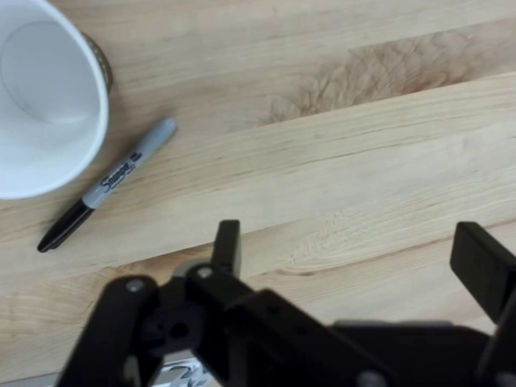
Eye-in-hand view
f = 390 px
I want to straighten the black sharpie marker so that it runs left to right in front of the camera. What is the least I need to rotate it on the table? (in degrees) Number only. 41
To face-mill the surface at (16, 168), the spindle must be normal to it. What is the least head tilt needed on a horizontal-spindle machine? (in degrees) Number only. 5
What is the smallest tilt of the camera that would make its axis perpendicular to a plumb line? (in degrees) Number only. 67
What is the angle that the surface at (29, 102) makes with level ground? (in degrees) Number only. 4
